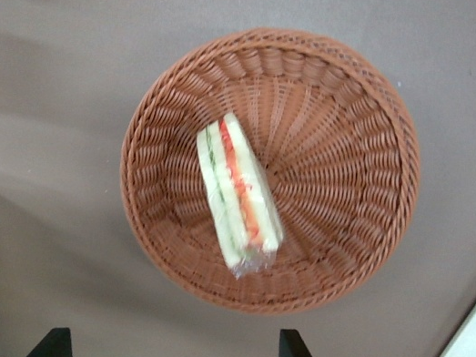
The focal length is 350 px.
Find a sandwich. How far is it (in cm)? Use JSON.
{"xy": [238, 193], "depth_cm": 31.7}
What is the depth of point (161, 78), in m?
0.329
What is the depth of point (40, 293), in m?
0.522
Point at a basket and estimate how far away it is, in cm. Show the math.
Position in the image: (349, 116)
Edges: (121, 161), (418, 180)
Span in pixels = sqrt((418 - 121)^2 + (180 - 161)^2) = 298 px
Physical span ≈ 28.7 cm
Distance from the camera = focal length * physical span / span in pixels = 350 * 28.7 / 298 = 33.7 cm
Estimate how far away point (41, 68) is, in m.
0.396
